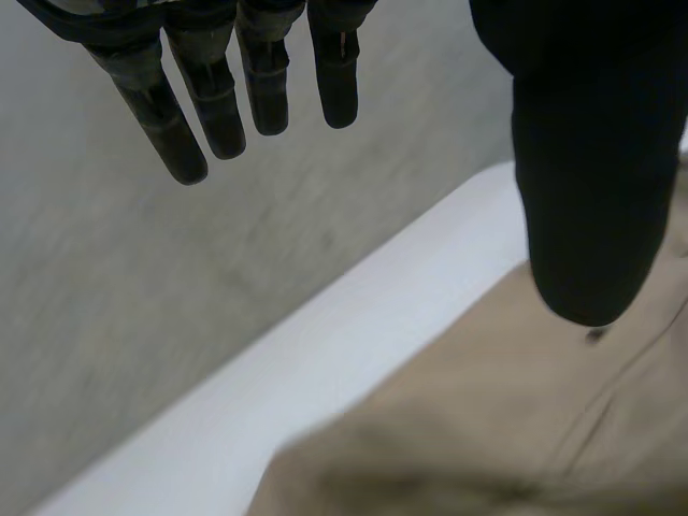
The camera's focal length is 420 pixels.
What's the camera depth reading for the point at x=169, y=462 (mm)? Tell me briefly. 482 mm, roughly.
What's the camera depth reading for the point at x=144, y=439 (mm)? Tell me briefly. 562 mm, roughly.
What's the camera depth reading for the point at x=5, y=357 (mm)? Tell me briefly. 517 mm, roughly.
